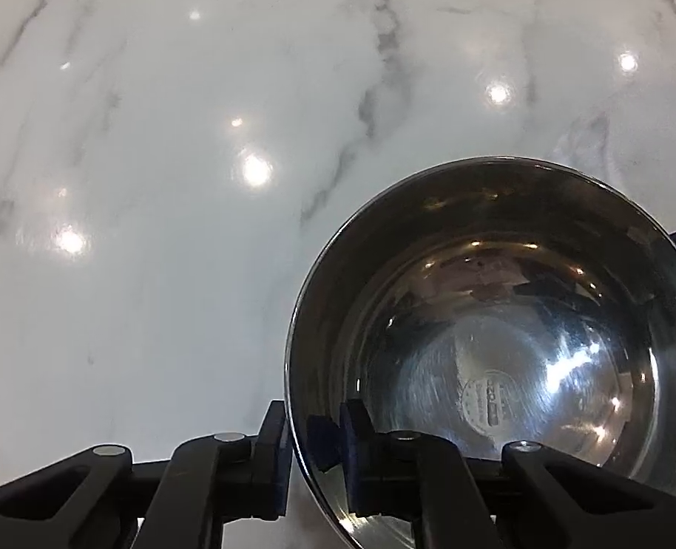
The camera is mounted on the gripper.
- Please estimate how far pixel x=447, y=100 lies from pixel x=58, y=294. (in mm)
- 209 millimeters
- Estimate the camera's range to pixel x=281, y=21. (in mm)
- 289 millimeters
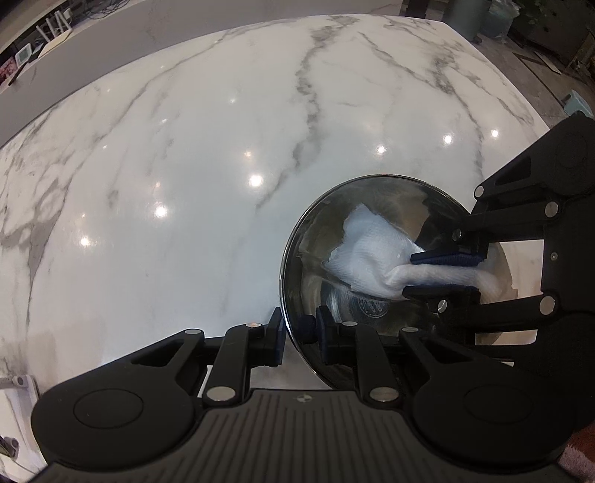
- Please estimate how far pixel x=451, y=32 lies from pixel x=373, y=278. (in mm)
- 594 millimeters
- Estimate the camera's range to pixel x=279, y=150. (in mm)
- 253 millimeters
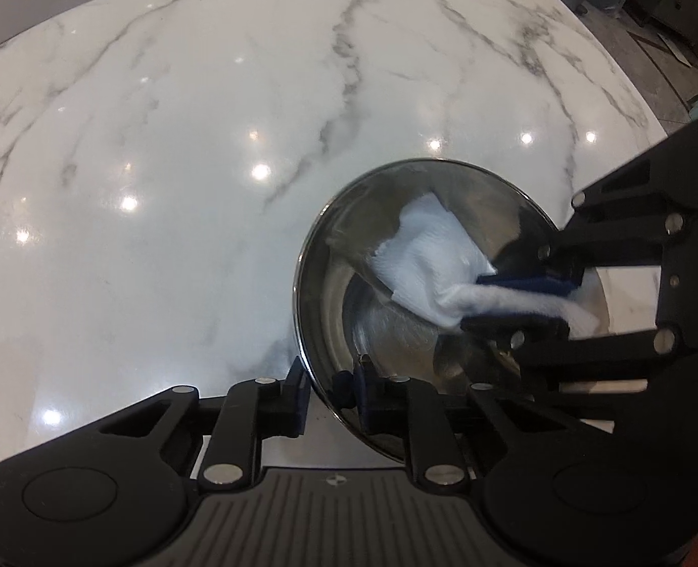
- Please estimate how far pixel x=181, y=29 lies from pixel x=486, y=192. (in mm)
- 307 millimeters
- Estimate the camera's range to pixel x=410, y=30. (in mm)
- 300 millimeters
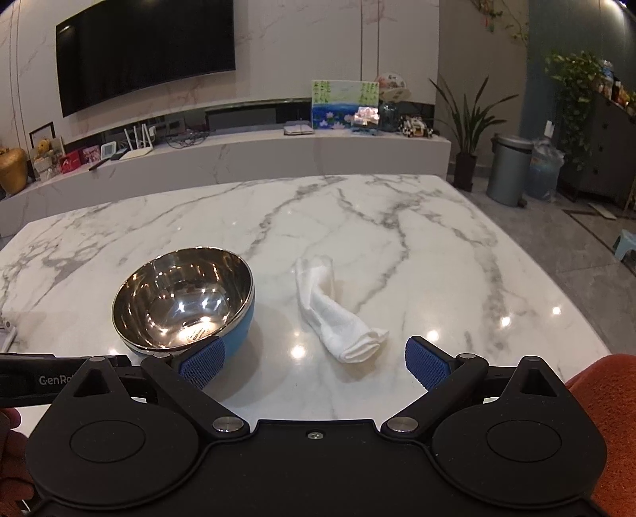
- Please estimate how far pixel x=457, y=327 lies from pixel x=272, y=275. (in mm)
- 229 millimeters
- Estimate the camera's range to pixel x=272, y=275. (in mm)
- 371 millimeters
